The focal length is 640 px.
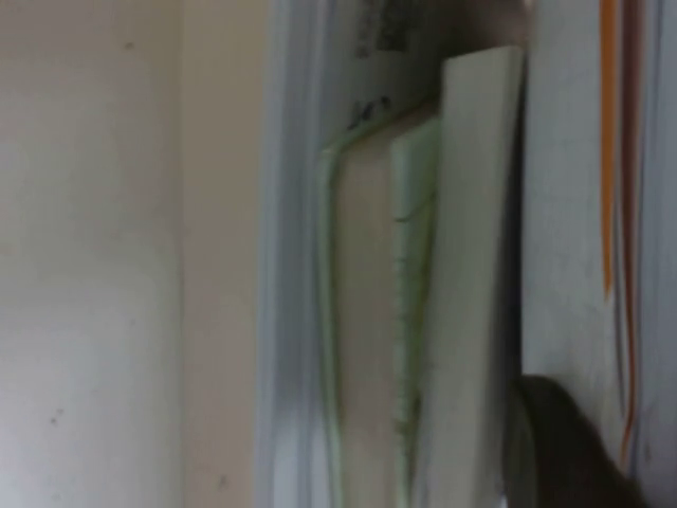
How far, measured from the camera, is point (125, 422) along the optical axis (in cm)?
16.8

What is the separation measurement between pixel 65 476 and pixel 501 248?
0.378 feet

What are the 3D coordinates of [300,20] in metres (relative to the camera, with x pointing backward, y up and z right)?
(-0.129, 0.049, -0.007)

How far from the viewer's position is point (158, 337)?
6.76 inches

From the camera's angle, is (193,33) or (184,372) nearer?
(193,33)

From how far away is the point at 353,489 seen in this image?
0.543 ft

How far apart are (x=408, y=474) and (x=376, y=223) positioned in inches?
2.57

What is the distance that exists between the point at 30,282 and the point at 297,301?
0.058 metres

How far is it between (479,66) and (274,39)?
0.043 m

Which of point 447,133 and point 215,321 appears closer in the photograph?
point 447,133

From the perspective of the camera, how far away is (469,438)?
0.491 feet

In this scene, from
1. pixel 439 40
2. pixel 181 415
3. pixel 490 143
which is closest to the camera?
pixel 490 143

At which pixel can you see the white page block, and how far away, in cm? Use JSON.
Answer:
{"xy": [476, 265], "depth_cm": 14.0}

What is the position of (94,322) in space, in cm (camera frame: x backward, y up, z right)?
(-15.5, -1.4, -5.8)

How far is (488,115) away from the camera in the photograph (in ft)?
0.436

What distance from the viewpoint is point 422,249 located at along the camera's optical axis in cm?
14.3

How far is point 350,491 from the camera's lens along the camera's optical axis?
0.545 ft

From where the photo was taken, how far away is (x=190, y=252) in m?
0.166
